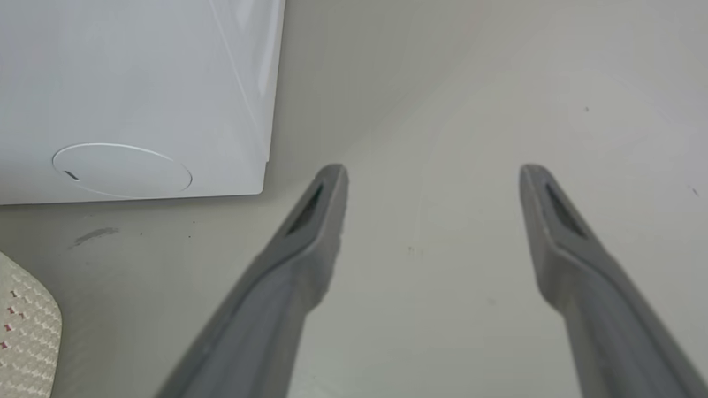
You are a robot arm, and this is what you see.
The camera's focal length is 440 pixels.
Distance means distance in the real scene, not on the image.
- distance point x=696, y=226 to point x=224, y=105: 54.5 cm
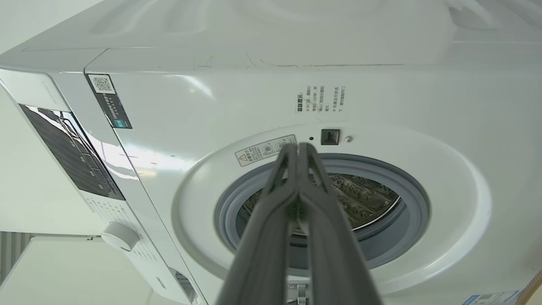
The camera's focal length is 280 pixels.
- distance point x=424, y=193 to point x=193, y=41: 36.5 cm
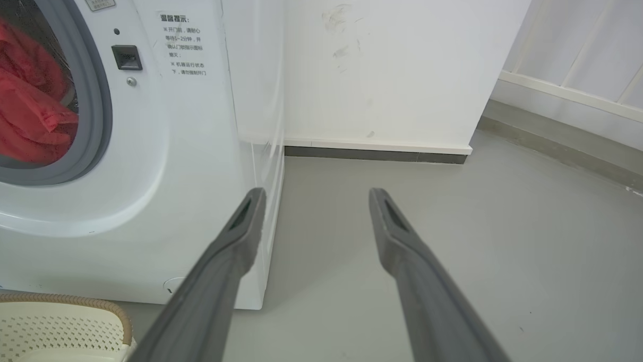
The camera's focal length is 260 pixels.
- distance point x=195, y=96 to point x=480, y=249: 74.2 cm
